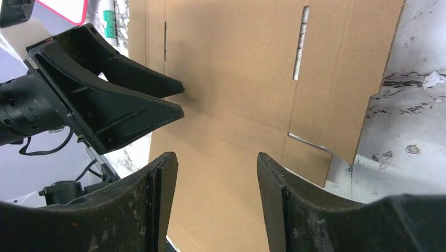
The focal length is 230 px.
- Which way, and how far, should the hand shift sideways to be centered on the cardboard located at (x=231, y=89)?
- 1.2 centimetres right
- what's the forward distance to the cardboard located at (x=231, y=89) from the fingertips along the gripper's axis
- 8.8 centimetres
